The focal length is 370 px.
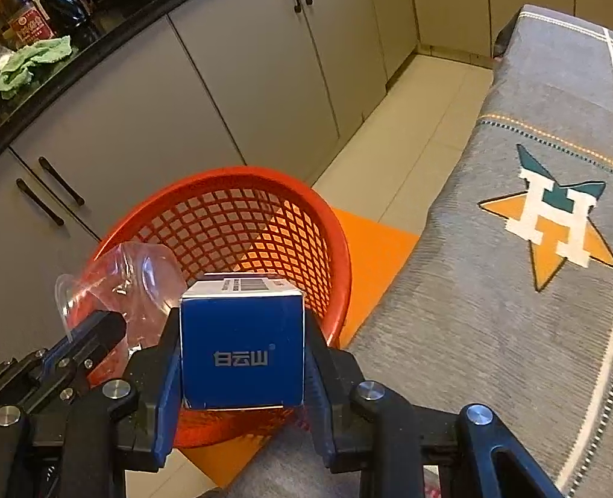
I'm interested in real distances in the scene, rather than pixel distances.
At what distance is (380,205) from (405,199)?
8.5 cm

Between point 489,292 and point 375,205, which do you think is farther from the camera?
point 375,205

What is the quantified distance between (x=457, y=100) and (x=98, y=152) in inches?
51.88

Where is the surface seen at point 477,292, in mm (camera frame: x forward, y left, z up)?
(187, -95, -25)

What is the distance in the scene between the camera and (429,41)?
57.18 inches

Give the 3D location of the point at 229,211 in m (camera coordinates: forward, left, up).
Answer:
(0.306, 0.065, 0.031)

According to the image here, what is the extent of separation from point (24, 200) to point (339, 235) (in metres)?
0.584

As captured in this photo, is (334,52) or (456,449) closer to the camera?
(456,449)

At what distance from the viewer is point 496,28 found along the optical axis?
3.894 feet

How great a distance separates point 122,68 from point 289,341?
661mm

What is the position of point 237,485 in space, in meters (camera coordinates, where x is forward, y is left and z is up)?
(0.157, 0.029, -0.121)

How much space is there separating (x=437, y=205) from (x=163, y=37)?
63.5 cm

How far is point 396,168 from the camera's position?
121.7cm

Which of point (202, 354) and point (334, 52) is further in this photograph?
point (334, 52)

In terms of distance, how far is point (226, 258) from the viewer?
344 millimetres

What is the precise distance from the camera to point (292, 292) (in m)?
0.101

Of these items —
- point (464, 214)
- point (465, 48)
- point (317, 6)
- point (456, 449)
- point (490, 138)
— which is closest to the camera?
point (456, 449)

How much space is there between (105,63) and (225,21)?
0.982 feet

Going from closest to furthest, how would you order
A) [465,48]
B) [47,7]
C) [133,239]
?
[133,239] → [47,7] → [465,48]

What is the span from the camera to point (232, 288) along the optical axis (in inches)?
4.17

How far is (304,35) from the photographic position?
903 millimetres

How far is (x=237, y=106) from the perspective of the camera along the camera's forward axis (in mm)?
825

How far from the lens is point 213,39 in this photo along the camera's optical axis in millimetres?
685
